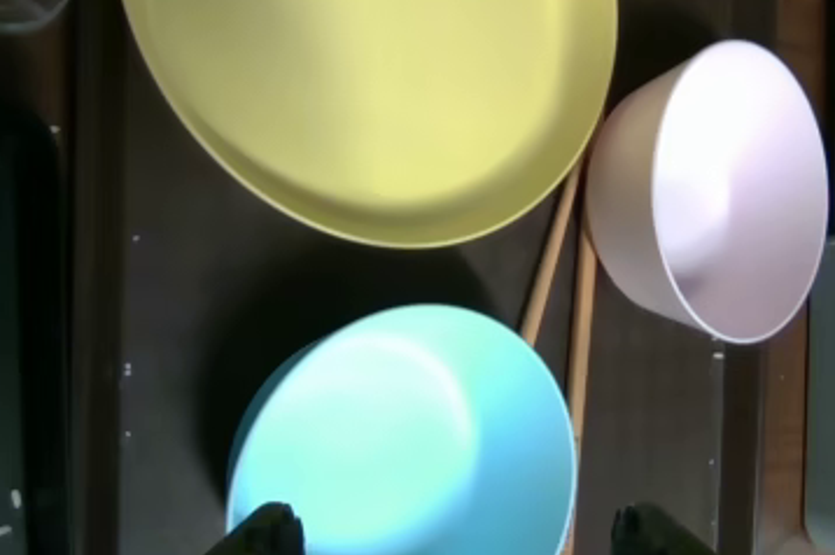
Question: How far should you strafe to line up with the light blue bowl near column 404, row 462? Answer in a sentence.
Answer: Relative to the jaws, the side-to-side position of the light blue bowl near column 404, row 462 is 1.7 centimeters to the left.

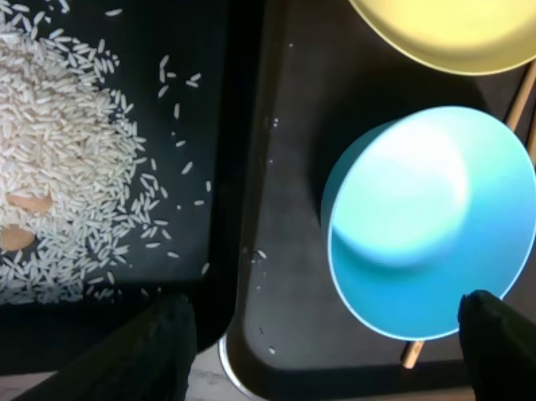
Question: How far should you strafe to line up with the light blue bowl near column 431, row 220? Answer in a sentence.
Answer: Relative to the jaws, the side-to-side position of the light blue bowl near column 431, row 220 is 6.5 centimeters to the right.

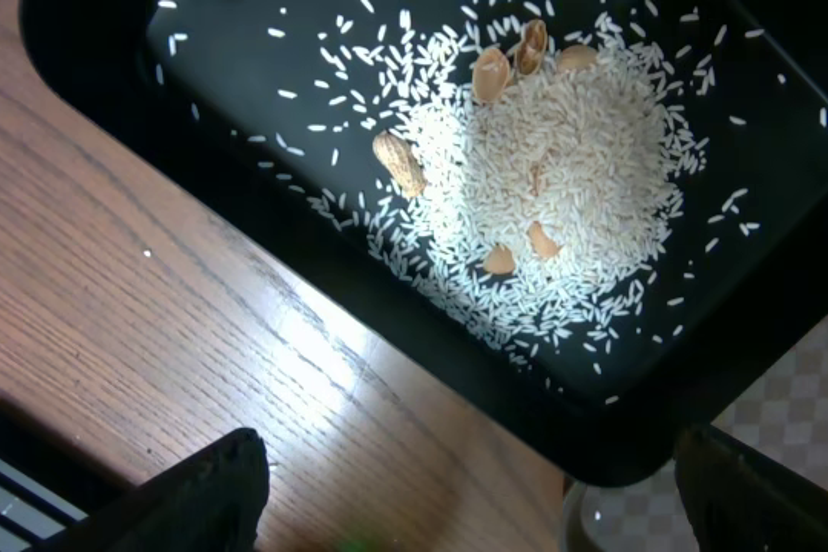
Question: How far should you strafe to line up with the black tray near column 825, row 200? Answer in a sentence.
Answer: Relative to the jaws, the side-to-side position of the black tray near column 825, row 200 is 14.8 centimeters to the right.

